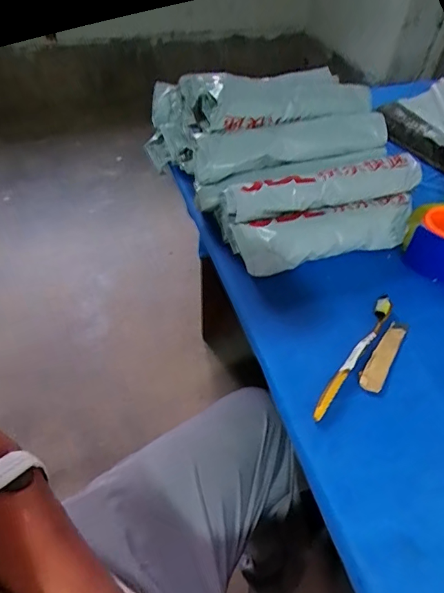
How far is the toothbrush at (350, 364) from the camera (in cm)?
46.7
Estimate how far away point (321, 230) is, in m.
0.543
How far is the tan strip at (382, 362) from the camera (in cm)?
47.5
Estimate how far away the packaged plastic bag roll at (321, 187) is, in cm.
56.9
